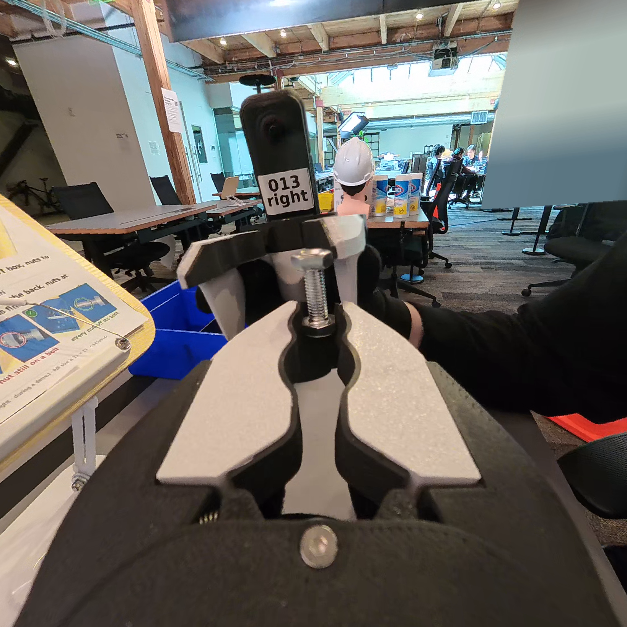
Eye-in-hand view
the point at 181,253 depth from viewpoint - 3.87 meters
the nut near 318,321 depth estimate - 0.12 meters
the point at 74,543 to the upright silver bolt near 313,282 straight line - 0.09 meters
